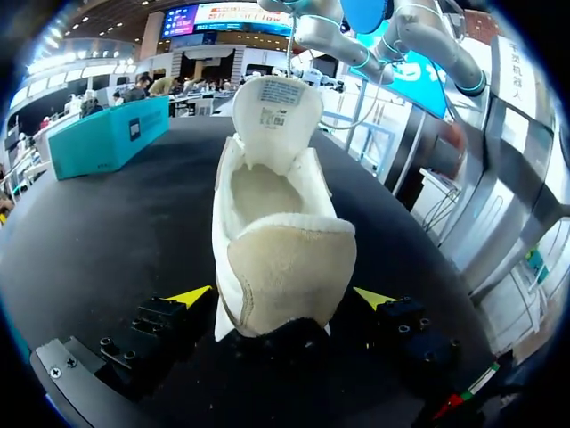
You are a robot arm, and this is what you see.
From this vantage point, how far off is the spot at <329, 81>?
229.2 cm.
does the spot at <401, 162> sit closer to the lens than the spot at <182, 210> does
No.
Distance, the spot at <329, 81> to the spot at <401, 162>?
171.7 cm.
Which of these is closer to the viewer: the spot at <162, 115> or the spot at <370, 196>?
The spot at <370, 196>.
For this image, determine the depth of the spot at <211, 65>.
402.7 cm.
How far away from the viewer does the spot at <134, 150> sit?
35.1 cm.
